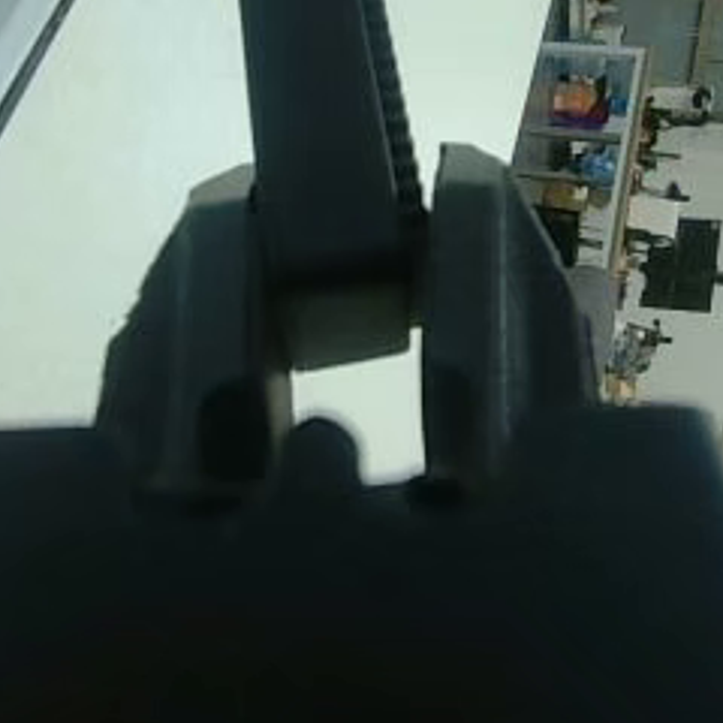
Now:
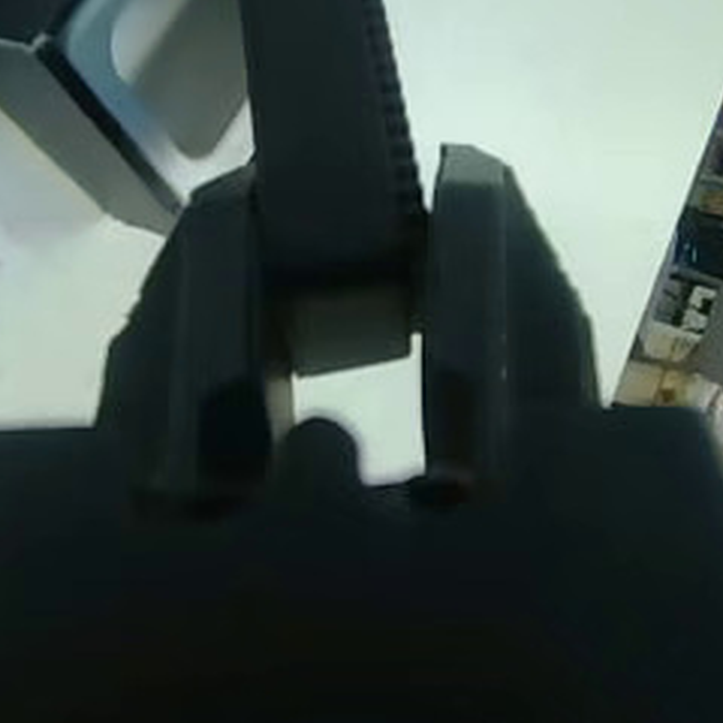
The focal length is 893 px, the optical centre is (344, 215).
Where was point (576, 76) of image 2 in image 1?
hidden
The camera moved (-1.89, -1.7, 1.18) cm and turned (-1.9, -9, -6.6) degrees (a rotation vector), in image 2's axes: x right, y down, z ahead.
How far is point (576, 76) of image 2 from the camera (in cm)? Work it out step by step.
In image 1: hidden, so can't triangulate
Depth ≈ 38.2 cm
